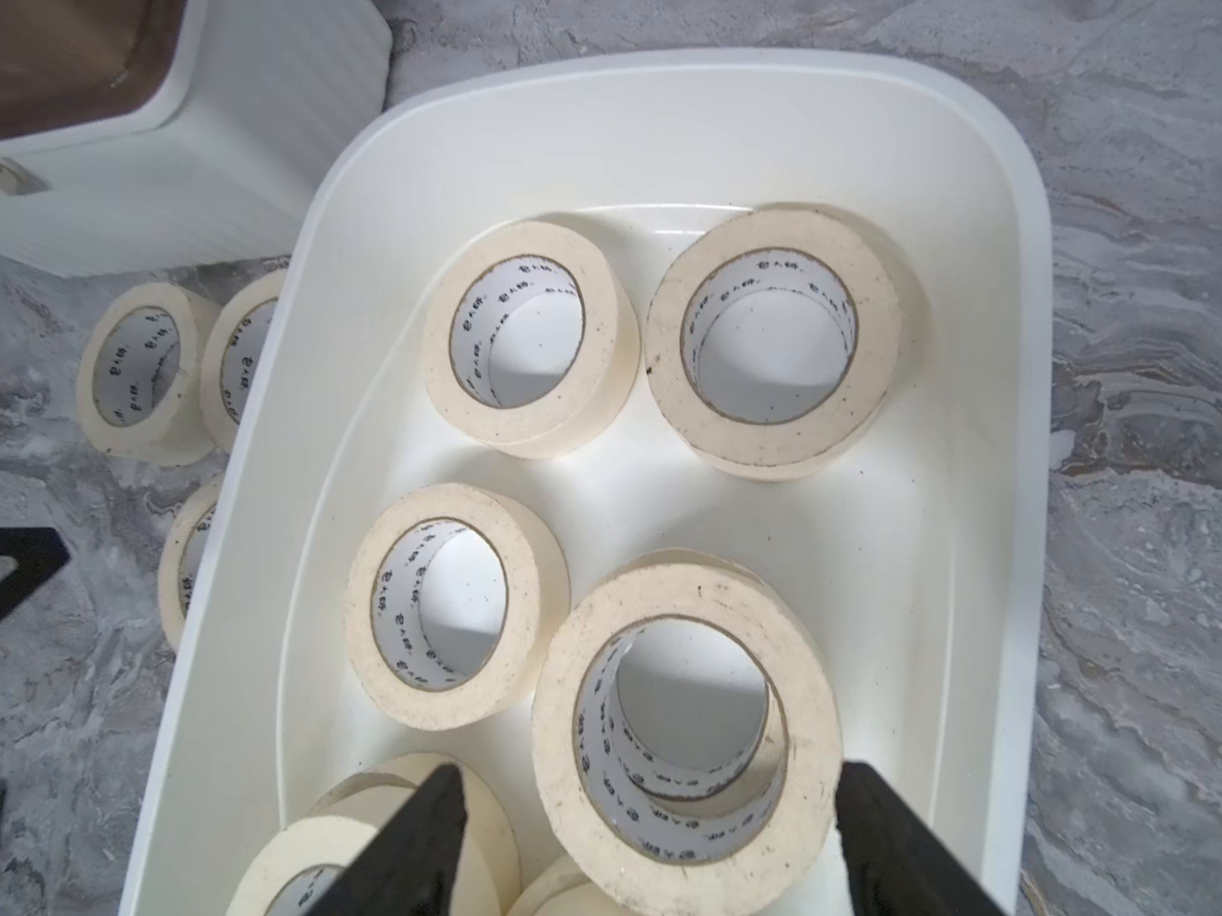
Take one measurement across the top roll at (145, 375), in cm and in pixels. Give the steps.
Real span: about 12.3 cm
Opposite edges: (143, 460), (149, 284)
Span in pixels = sqrt((149 - 143)^2 + (460 - 284)^2) = 176 px
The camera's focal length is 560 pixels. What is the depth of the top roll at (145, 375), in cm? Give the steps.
Distance = focal length * real span / span in pixels = 560 * 12.3 / 176 = 39.1 cm
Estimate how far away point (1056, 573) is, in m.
0.245
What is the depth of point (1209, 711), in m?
0.223
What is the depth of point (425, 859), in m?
0.079
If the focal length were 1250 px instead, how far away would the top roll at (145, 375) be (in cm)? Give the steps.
Distance = focal length * real span / span in pixels = 1250 * 12.3 / 176 = 87.4 cm
